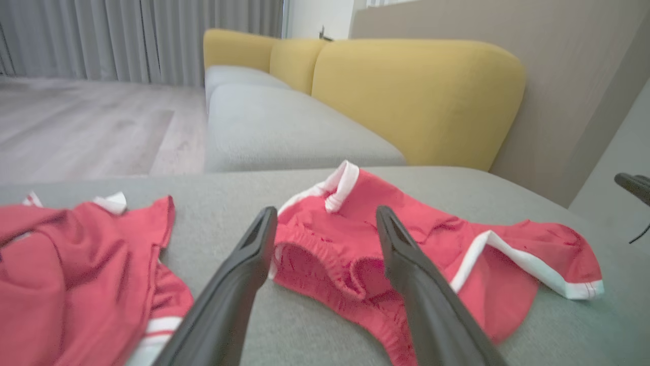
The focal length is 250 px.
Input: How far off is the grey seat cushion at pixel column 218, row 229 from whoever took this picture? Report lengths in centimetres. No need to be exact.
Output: 25 centimetres
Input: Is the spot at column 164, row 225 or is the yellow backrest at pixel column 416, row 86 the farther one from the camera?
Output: the yellow backrest at pixel column 416, row 86
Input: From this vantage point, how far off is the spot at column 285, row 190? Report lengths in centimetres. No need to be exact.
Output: 35 centimetres
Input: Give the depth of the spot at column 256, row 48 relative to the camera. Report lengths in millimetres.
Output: 2397 millimetres
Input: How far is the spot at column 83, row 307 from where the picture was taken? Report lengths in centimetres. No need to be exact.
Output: 14 centimetres
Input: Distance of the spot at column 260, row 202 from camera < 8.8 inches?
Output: no
